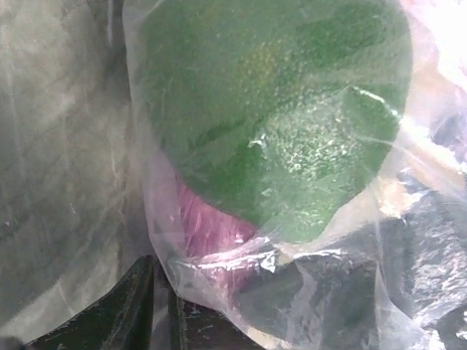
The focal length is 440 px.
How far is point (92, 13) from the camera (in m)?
0.126
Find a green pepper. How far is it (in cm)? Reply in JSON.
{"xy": [270, 52], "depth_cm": 11.6}
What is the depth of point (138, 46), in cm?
13.2
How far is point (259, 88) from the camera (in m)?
0.117
